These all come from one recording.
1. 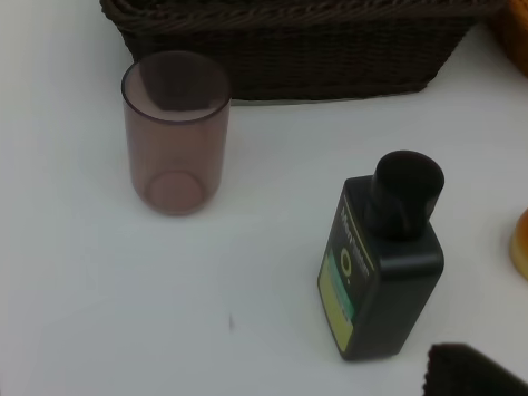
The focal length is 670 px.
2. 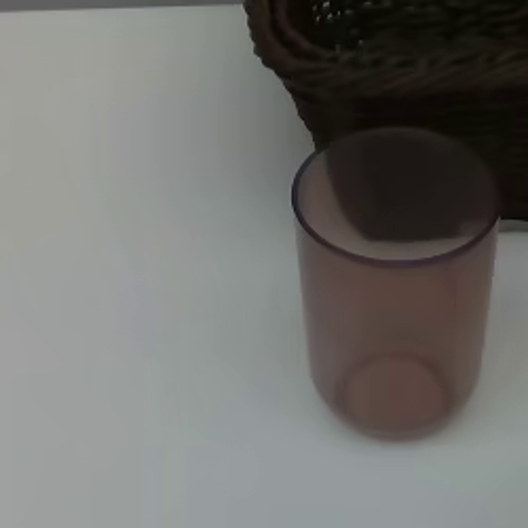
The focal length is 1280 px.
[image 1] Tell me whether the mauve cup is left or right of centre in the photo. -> left
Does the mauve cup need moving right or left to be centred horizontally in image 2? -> left
